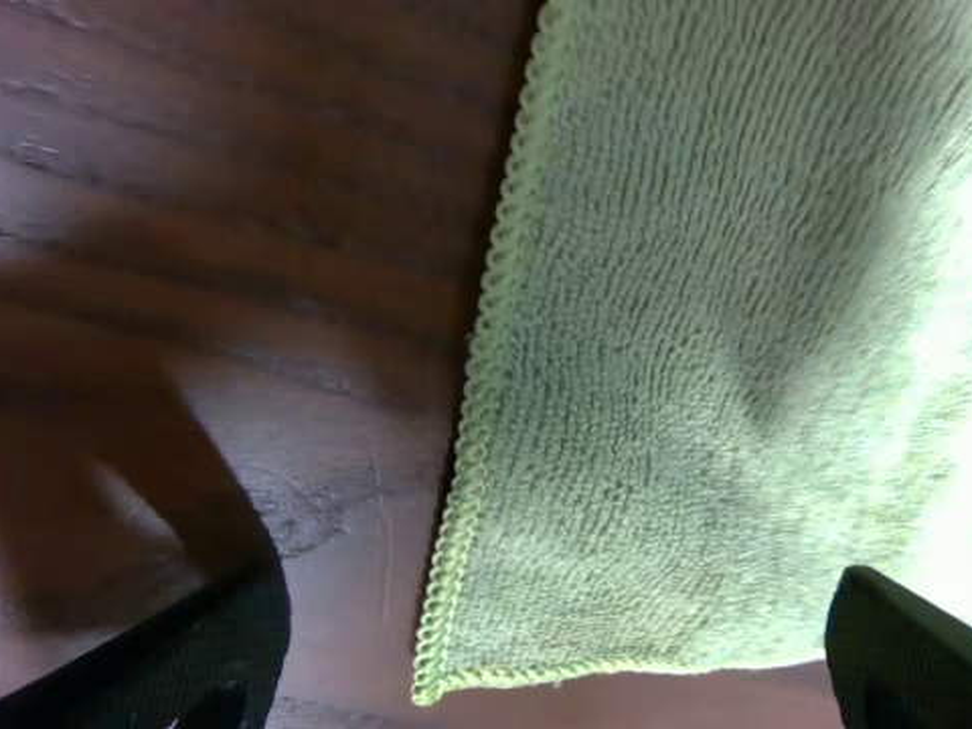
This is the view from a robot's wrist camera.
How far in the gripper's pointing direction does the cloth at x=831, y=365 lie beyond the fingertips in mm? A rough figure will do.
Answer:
41
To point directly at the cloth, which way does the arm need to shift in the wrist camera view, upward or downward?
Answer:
up
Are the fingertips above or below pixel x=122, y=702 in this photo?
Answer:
above
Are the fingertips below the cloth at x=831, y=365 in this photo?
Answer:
yes
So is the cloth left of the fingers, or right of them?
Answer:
right
